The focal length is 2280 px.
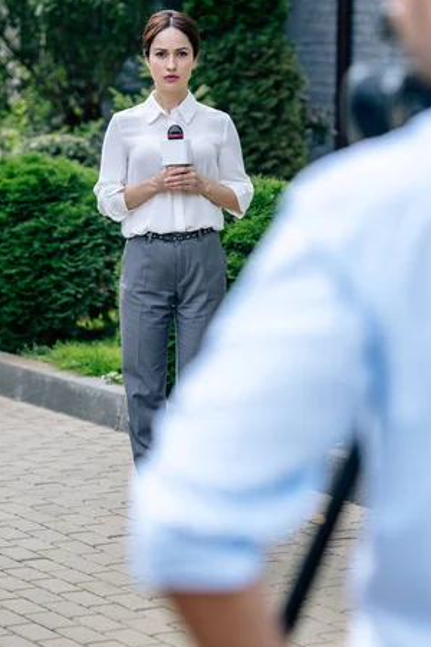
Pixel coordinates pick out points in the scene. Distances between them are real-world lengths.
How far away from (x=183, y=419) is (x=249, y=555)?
0.12 meters

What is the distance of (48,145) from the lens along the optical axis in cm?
1713

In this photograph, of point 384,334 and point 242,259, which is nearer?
point 384,334

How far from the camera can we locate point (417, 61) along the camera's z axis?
1.99 meters

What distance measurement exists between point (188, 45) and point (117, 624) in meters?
2.96

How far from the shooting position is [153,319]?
9365 mm

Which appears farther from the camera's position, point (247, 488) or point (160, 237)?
point (160, 237)

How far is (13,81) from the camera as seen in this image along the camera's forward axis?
19.6m

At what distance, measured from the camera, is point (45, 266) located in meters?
13.7

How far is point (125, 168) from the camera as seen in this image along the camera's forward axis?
9.41 meters

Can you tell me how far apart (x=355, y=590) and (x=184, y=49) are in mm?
7540

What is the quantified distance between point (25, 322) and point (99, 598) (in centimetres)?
612

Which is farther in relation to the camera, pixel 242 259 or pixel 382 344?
pixel 242 259

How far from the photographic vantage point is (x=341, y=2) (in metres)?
18.5

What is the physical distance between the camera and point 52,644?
713 cm

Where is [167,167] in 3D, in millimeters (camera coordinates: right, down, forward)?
(-194, -627, 9171)

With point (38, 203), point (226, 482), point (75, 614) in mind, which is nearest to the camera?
point (226, 482)

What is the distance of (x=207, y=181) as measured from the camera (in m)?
9.24

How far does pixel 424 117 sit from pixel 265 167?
1464cm

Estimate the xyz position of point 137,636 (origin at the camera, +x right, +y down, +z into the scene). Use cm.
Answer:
(-25, 99, 726)

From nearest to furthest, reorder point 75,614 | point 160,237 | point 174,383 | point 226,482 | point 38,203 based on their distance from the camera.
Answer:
point 226,482 → point 75,614 → point 160,237 → point 174,383 → point 38,203

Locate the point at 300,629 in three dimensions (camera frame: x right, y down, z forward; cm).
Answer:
(27, 97, 726)

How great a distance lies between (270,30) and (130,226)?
766 cm
